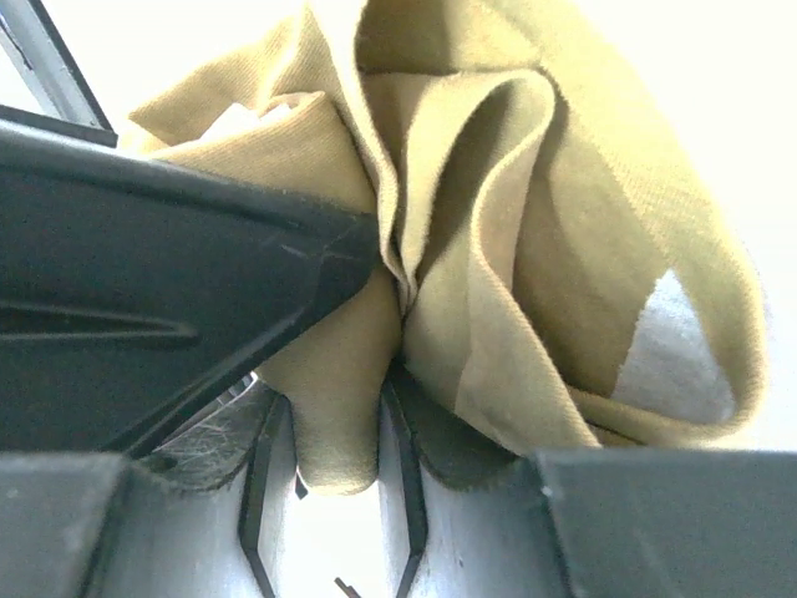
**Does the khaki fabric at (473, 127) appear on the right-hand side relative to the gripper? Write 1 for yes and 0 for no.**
1

